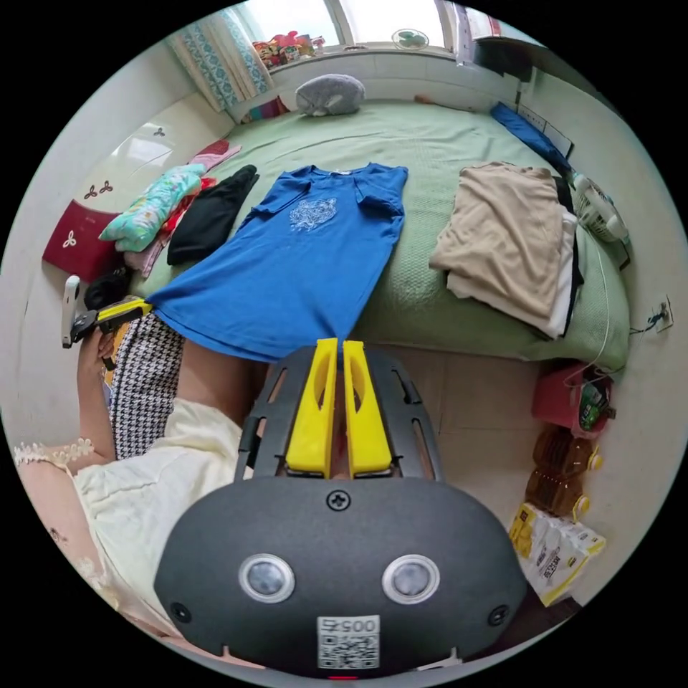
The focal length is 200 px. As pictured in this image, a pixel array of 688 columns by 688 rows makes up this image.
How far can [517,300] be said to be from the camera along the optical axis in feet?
0.802

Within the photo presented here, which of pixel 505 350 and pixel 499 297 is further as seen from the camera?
pixel 505 350

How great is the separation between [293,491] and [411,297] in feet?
1.172

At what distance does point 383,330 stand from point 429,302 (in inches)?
4.33

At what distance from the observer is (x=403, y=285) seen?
1.143ft

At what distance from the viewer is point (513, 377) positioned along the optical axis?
67.0 centimetres

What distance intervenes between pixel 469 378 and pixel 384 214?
675mm

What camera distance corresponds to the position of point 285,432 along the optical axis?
67 millimetres

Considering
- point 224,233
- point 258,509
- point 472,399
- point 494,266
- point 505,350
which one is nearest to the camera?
point 258,509

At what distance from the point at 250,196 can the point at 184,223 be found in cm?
23.5

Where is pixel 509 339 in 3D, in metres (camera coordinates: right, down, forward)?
(0.333, -0.018, 0.322)

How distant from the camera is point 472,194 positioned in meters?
0.283

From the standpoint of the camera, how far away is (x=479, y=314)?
1.053 feet

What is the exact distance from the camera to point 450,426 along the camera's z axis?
0.685 m

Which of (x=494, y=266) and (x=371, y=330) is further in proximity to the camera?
(x=371, y=330)

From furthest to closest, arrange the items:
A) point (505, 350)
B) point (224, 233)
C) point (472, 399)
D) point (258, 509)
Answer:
1. point (472, 399)
2. point (224, 233)
3. point (505, 350)
4. point (258, 509)

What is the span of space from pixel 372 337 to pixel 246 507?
405 mm

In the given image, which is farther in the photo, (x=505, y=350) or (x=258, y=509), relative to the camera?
(x=505, y=350)

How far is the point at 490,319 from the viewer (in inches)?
12.48

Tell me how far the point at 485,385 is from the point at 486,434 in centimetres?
20.2

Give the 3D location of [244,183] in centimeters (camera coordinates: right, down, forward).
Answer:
(-32.2, -52.7, 46.2)

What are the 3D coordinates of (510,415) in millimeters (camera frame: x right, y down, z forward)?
(699, 282, 642)

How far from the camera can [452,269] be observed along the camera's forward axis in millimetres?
275
